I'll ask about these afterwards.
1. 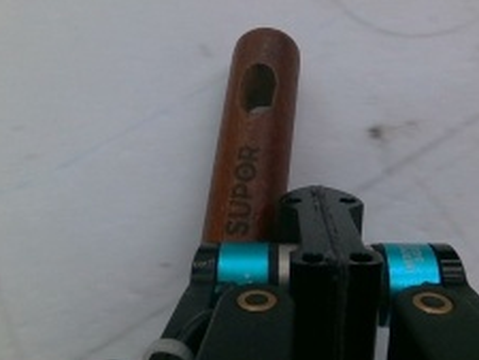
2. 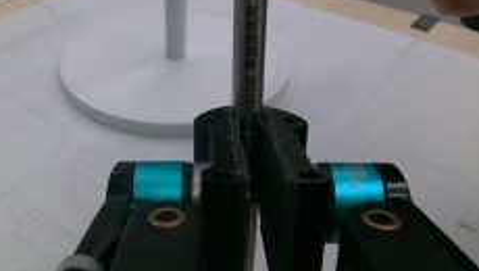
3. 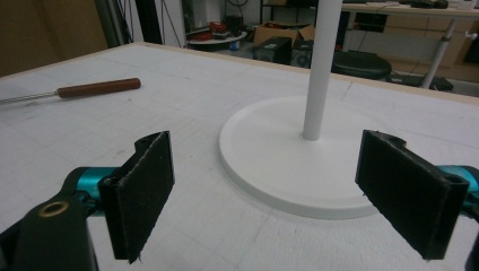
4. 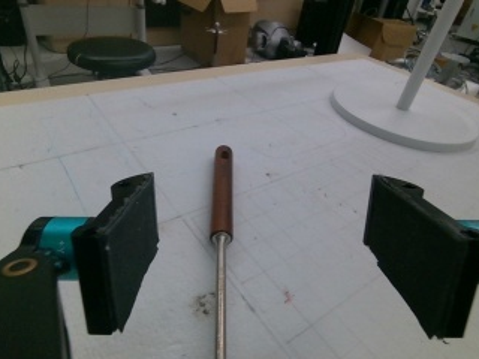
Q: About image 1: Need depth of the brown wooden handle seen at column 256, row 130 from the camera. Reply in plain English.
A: Somewhere near 94 mm.
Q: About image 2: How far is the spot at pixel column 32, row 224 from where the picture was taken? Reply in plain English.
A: Estimated at 269 mm.
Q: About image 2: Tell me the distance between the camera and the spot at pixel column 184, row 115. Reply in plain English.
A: Looks like 344 mm.
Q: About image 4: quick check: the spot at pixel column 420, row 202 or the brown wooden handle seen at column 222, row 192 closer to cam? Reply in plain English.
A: That's the spot at pixel column 420, row 202.
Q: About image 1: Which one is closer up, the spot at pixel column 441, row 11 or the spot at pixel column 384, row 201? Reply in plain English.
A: The spot at pixel column 384, row 201 is closest.
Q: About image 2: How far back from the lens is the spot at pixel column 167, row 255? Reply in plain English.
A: I'd say 63 mm.
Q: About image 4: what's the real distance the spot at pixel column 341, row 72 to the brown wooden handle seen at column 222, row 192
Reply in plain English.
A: Close to 469 mm.
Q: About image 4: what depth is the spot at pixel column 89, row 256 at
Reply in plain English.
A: The depth is 67 mm.
